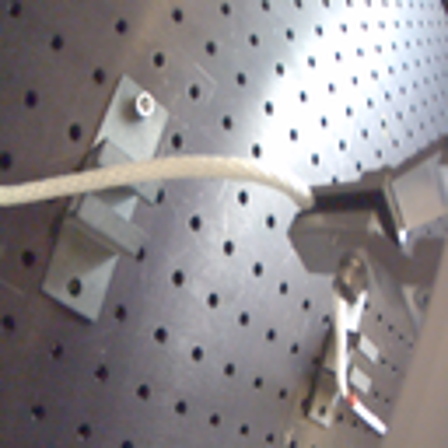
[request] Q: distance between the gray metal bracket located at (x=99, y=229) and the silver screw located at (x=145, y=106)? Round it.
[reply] 6 cm.
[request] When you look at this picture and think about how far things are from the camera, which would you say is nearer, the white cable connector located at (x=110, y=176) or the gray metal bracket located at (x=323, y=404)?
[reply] The white cable connector.
